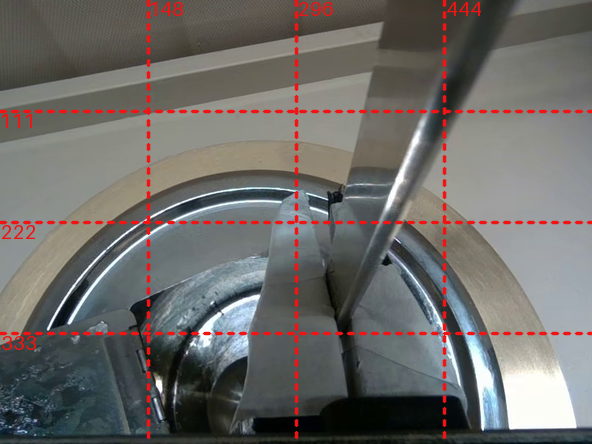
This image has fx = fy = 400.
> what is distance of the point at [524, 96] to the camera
28.8 cm
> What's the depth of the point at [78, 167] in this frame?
26.3 cm
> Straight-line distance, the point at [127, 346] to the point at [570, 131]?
30.7 cm
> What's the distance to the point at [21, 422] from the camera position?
13.6 cm
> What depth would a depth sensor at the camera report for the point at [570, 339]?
22.6 cm
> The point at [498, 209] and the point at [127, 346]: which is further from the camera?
the point at [498, 209]
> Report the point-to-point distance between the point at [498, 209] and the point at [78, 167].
27.8 cm
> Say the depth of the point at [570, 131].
27.8 cm
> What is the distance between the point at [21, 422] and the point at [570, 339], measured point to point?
26.8 cm
